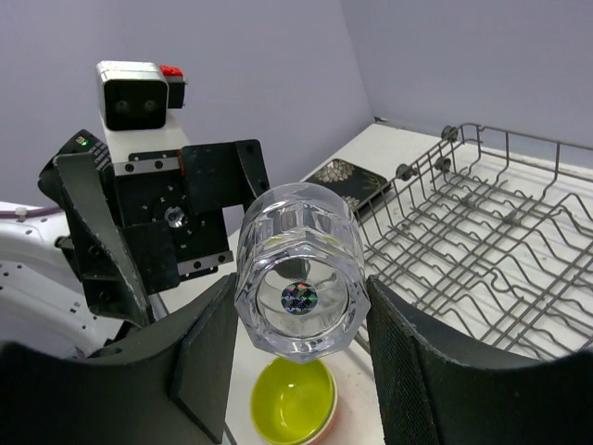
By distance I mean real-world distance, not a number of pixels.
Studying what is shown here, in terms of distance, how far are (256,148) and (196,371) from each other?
21.8cm

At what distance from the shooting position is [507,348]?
444 millimetres

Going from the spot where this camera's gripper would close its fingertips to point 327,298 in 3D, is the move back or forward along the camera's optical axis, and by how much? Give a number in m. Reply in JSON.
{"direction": "back", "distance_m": 0.019}

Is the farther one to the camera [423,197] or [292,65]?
[292,65]

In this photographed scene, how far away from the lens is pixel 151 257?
9.96 inches

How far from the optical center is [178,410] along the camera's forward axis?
0.251 ft

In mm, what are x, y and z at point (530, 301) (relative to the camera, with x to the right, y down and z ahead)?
(303, 98, 481)

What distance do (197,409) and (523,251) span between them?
0.57m

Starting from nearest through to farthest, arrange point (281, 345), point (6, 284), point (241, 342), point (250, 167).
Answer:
1. point (281, 345)
2. point (250, 167)
3. point (6, 284)
4. point (241, 342)

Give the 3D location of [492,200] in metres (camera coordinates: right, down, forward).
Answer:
(0.328, -0.048, 0.630)

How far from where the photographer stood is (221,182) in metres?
0.28

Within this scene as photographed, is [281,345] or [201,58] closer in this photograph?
[281,345]

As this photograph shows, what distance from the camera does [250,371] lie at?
0.58 meters

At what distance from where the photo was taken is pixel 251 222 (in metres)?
0.15

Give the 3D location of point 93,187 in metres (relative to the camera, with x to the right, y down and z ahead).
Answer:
(-0.128, -0.025, 0.220)

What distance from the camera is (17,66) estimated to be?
1.933 ft

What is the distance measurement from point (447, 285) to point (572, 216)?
21.3 cm

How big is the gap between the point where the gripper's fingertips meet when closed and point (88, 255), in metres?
0.15

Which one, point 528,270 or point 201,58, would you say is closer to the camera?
point 528,270

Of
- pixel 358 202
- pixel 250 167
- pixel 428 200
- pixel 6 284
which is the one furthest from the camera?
pixel 358 202

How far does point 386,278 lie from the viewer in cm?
59.9

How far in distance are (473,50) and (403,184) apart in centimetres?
27.5

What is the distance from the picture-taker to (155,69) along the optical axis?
9.96 inches

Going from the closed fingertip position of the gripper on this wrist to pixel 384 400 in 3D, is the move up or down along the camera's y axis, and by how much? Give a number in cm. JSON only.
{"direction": "down", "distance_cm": 3.7}

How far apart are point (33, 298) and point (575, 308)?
692 mm

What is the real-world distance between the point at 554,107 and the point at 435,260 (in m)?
0.34

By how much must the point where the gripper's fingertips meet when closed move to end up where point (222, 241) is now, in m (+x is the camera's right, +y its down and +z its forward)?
(-0.064, -0.007, 0.144)
